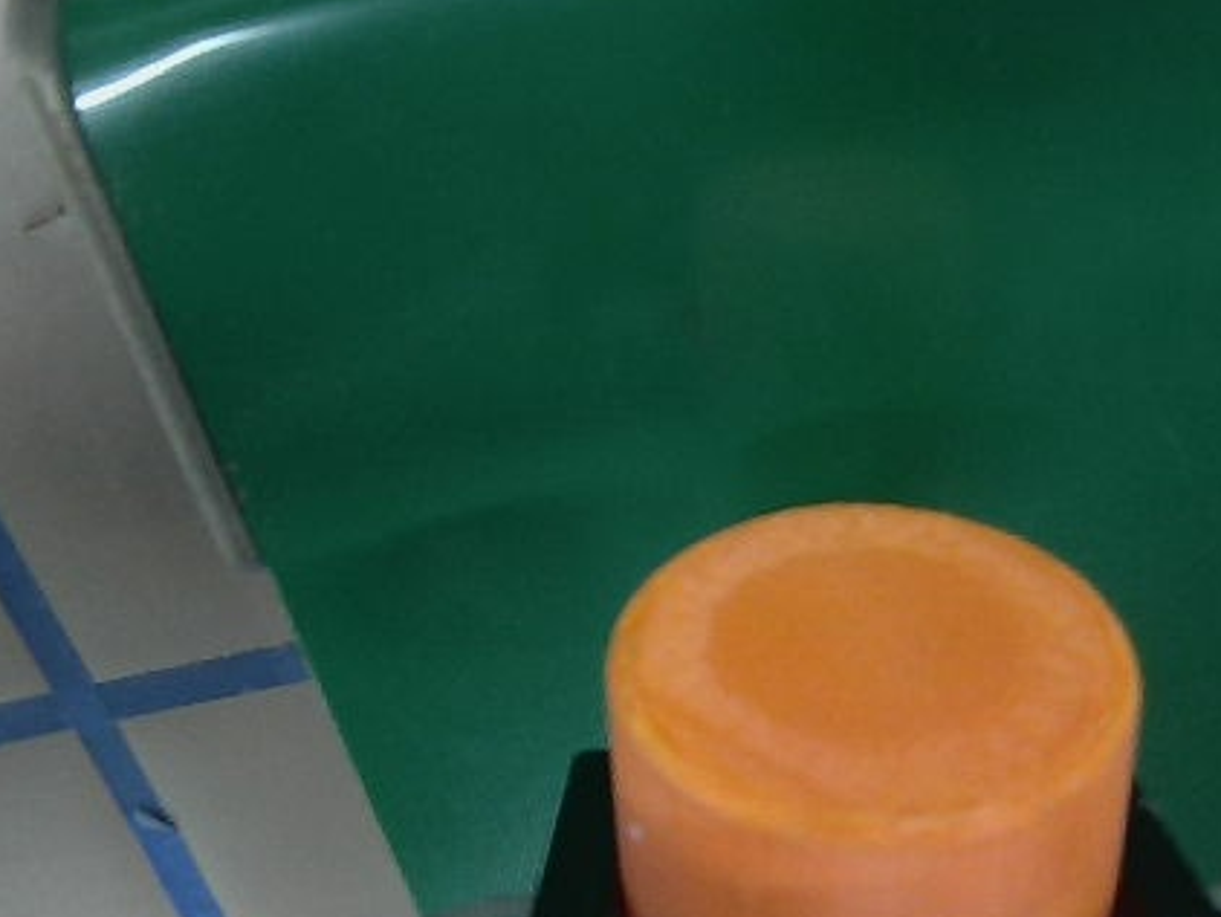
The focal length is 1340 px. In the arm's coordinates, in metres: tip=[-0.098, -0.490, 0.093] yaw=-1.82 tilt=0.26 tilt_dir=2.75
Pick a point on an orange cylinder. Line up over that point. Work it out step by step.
Orange cylinder: at (875, 704)
Spot straight below the gripper: (834, 680)
Offset right in the picture ≈ 0.003 m
Offset up in the picture ≈ 0.034 m
Picture right, in the arm's axes = (cos(yaw), sin(yaw)) = (cos(-1.82), sin(-1.82)) = (-0.247, -0.969)
Picture up, in the arm's axes = (-sin(yaw), cos(yaw)) = (0.969, -0.247)
Move = offset right · picture right + offset up · picture up = 0.003 · (-0.247, -0.969) + 0.034 · (0.969, -0.247) = (0.032, -0.011) m
Target = tip + move = (-0.098, -0.490) + (0.032, -0.011) = (-0.066, -0.501) m
Length of the move = √(0.032² + (-0.011)²) = 0.034 m
Lined up to begin with (within 0.02 m)? 0.034 ≥ 0.02, so no
